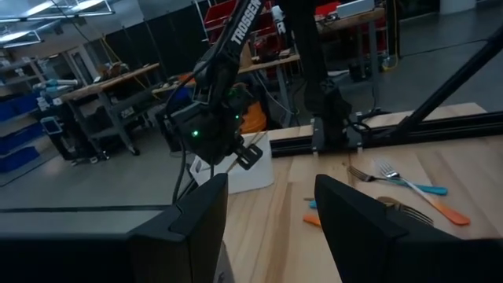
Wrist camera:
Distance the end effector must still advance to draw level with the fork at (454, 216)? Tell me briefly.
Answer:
233 mm along the approach axis.
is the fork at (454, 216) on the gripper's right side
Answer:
Yes
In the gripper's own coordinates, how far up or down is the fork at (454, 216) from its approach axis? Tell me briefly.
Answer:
Target offset 184 mm down.
